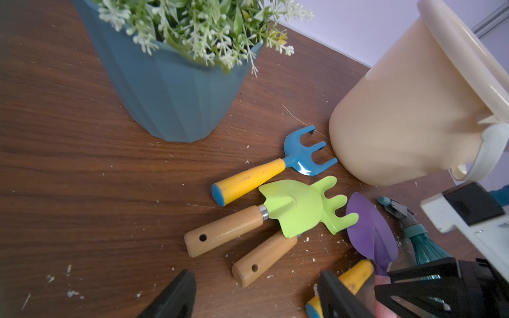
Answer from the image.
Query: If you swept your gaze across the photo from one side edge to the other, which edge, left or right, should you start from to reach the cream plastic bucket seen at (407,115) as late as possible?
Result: left
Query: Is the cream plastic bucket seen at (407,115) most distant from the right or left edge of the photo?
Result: left
